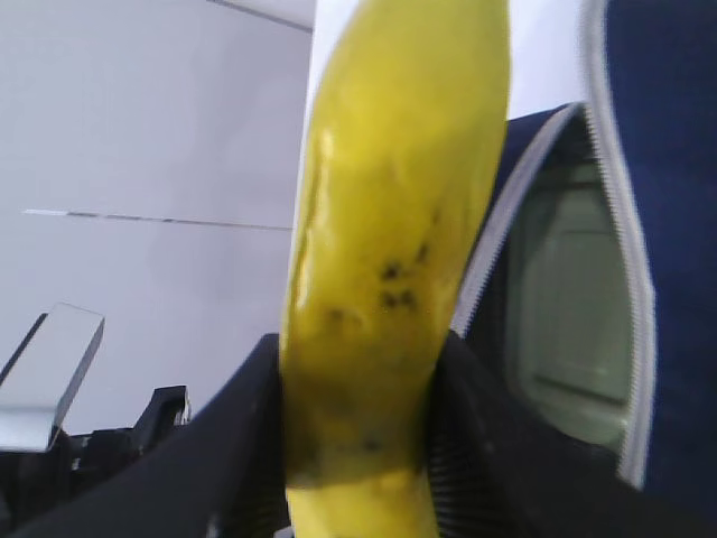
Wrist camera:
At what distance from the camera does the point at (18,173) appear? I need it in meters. Approximately 0.630 m.
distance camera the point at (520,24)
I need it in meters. Roughly 0.426 m from the viewpoint.
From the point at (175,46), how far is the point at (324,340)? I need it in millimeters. My estimate is 679 mm.
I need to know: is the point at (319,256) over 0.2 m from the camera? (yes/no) No.
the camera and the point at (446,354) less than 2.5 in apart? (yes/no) No.
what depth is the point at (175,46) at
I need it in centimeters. I'd say 67.6 cm.
